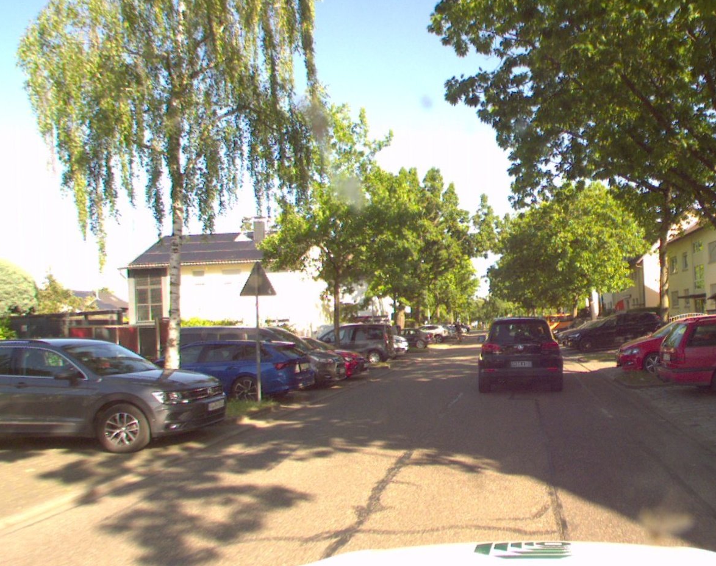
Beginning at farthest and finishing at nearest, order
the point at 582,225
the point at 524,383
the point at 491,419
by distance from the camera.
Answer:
the point at 582,225, the point at 524,383, the point at 491,419

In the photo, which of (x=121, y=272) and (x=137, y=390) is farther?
(x=121, y=272)

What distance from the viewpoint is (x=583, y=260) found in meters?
34.7

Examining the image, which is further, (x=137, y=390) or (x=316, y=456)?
(x=137, y=390)

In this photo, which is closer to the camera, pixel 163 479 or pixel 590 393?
pixel 163 479

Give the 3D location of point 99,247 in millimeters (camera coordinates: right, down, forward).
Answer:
(-4433, -594, 12529)

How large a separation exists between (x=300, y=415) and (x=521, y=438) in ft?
20.5

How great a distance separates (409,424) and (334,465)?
2.67 m

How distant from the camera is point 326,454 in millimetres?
8085

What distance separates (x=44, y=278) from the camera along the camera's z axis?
125 feet

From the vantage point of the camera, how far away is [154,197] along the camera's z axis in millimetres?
12965

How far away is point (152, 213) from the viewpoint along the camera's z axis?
40.4ft

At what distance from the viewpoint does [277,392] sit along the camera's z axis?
1398 cm

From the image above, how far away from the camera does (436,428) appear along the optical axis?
29.3 feet

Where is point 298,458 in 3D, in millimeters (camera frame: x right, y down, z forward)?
(-670, 2243, 8004)

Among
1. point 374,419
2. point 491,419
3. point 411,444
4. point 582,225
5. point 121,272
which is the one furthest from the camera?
point 121,272

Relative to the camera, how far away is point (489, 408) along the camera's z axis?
34.4ft

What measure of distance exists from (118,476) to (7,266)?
65.4ft

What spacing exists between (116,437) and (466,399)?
239 inches

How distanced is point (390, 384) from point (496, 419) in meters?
8.42

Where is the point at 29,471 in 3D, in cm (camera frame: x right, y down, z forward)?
(-420, 255, 931)

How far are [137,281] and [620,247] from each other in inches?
1314

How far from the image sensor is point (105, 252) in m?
12.6
